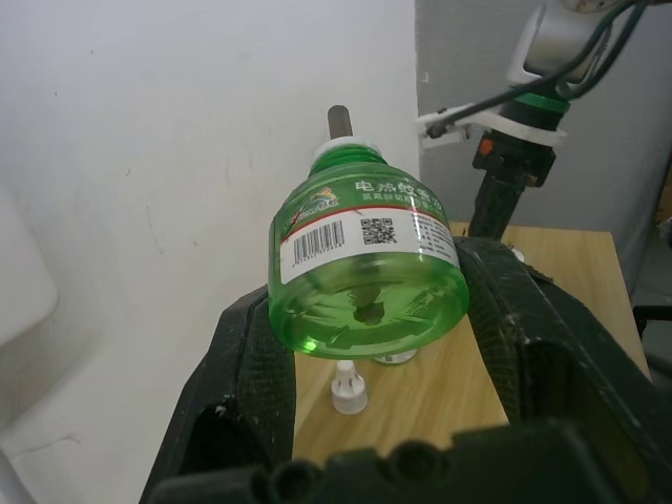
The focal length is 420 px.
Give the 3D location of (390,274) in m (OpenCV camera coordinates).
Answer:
(0.010, 0.004, 0.077)

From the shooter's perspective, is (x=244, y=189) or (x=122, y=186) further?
(x=244, y=189)

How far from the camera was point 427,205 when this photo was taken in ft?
0.29

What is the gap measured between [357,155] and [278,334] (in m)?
0.05

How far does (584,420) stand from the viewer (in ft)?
0.22

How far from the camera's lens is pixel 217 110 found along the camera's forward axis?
0.35 m

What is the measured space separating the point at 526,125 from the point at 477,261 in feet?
0.77

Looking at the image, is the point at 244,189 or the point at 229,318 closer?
the point at 229,318

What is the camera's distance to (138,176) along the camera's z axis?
29.2 cm

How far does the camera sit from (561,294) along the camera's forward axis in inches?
2.79

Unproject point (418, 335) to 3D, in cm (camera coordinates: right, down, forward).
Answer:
(1.9, 2.0, 9.7)

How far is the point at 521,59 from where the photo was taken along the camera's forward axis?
0.28 metres

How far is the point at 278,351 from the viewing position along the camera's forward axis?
0.288 ft

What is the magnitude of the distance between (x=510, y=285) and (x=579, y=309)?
11 mm

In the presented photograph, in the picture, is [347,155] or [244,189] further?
[244,189]

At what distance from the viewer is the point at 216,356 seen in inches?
2.81

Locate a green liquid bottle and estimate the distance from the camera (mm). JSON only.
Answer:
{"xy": [366, 261], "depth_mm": 76}

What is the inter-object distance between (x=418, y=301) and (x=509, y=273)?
1.9 cm
